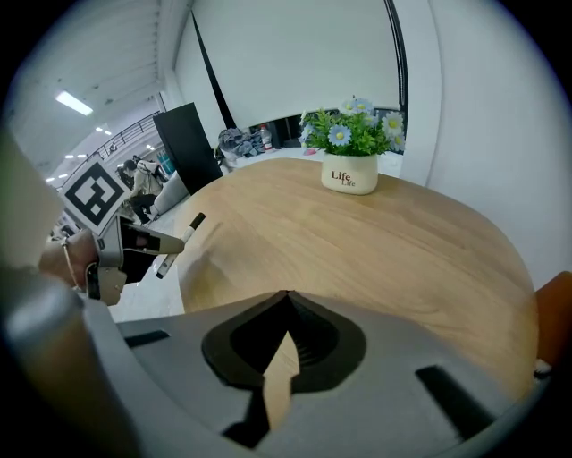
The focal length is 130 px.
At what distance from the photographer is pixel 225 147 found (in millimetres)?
1059

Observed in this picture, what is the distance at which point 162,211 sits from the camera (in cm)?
161.2

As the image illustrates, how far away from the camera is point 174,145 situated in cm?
90.0

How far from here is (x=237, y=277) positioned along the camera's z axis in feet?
0.579

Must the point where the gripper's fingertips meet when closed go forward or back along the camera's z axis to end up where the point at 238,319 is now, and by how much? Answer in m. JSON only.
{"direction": "back", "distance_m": 0.043}

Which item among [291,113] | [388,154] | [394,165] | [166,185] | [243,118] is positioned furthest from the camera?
[166,185]

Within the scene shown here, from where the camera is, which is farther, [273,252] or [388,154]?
[388,154]

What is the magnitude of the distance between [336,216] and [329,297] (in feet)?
0.447

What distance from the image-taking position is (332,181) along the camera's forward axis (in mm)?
273

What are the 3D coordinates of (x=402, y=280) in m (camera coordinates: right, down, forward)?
(0.135, 0.065, 0.125)

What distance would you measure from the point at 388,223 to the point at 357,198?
0.275 feet

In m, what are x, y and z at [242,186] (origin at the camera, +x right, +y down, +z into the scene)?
(-0.146, -0.126, 0.416)

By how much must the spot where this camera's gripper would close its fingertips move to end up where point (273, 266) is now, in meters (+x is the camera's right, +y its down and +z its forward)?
(-0.014, 0.003, 0.074)

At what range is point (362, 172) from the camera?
0.228m

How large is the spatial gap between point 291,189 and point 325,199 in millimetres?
98

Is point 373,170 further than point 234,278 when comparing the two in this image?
Yes

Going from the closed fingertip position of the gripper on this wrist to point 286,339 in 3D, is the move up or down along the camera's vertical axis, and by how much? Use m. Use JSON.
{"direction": "down", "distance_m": 0.068}

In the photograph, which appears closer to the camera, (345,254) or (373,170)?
(345,254)

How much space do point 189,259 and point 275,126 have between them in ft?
3.539

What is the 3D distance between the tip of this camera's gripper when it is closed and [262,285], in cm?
6.5

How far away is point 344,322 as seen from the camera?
0.199 ft

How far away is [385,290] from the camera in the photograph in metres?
0.124

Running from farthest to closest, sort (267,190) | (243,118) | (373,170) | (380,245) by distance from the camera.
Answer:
(243,118), (267,190), (373,170), (380,245)

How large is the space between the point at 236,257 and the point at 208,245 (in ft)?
0.263

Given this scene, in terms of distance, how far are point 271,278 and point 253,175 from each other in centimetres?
41.0

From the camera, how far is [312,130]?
9.08 inches

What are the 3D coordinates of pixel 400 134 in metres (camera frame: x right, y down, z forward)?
(0.184, -0.149, 0.157)
